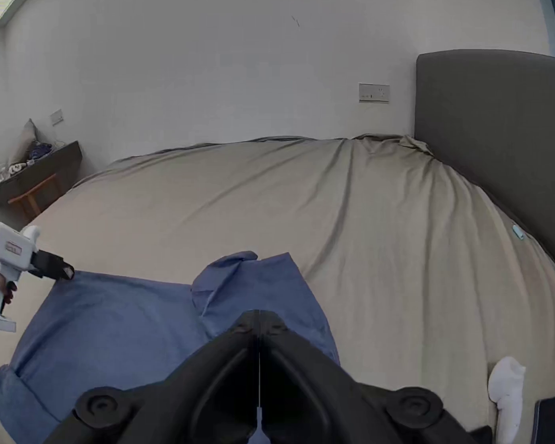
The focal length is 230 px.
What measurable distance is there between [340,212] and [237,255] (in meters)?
0.290

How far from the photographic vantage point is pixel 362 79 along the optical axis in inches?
38.77

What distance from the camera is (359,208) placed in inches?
21.79

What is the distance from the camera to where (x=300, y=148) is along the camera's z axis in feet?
3.368

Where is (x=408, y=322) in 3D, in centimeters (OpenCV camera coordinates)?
(20.1, 15.1, 28.6)

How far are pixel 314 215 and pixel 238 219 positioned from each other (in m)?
0.184

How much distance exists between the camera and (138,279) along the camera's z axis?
38.4cm

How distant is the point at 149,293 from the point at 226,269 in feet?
0.527

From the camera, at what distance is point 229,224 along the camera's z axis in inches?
20.83

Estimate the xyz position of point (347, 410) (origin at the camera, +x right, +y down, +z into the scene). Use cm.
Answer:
(2.0, 5.1, 4.6)

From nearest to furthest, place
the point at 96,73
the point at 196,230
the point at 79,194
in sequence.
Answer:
the point at 196,230, the point at 79,194, the point at 96,73

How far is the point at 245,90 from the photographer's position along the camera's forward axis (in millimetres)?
1055

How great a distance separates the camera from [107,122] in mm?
1121

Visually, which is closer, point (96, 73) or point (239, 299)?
point (239, 299)

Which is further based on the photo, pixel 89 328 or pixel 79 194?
pixel 79 194

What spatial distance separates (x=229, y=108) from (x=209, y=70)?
0.792ft

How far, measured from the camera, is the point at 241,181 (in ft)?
2.412

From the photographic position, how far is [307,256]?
0.424 metres

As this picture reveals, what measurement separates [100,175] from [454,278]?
62.51 inches

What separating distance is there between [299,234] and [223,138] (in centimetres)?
95.4

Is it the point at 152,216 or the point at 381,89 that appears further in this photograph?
the point at 381,89

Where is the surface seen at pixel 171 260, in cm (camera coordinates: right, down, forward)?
(-22.0, 8.1, 43.1)

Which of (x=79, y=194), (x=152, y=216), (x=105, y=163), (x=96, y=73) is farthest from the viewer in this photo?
(x=105, y=163)
